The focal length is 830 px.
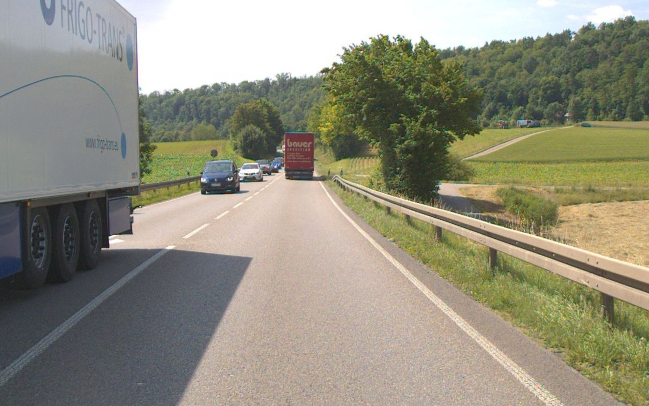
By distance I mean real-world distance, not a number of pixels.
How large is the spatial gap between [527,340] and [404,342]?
3.66 ft

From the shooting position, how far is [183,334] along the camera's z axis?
7.50 metres

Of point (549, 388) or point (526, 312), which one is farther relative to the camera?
point (526, 312)

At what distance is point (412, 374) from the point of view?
6324 millimetres

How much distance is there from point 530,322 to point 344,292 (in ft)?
8.57

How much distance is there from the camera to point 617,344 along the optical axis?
7.03m

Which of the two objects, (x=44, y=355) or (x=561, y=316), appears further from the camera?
(x=561, y=316)

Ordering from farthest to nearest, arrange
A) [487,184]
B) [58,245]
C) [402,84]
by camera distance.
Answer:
1. [487,184]
2. [402,84]
3. [58,245]

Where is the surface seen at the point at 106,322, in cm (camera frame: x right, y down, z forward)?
(-208, 109, 796)

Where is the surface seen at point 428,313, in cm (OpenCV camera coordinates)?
(108, 109, 877)

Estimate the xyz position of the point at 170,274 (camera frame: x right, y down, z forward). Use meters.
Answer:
(-2.13, 0.94, 11.51)

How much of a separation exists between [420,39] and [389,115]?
184 inches

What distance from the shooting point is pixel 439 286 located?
10.8m

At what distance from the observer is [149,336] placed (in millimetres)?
7446

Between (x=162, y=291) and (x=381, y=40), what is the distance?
137 ft

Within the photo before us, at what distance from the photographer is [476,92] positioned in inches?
1831

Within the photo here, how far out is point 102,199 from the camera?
12.7m

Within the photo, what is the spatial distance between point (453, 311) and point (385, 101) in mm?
37107

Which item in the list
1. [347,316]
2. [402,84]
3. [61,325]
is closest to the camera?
[61,325]

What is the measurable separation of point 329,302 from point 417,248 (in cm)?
601

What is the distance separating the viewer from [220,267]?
12.3 m

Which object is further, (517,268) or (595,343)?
(517,268)

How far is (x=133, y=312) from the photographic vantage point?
28.2 ft
